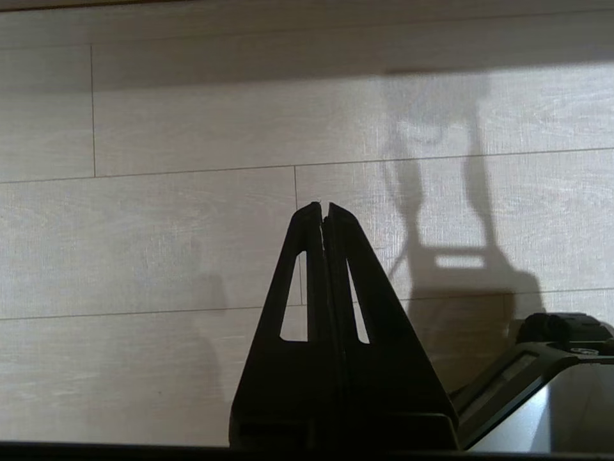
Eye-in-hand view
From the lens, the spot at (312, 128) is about fifty-nine centimetres away.
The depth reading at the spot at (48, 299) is fifty-eight centimetres.
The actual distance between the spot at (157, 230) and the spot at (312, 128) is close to twenty-six centimetres.
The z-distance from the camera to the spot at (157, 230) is fifty-eight centimetres.
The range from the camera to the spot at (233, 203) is fifty-nine centimetres.
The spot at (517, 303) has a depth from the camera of fifty-nine centimetres.
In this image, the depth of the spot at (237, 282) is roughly fifty-eight centimetres.
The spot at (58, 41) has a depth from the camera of fifty-nine centimetres.
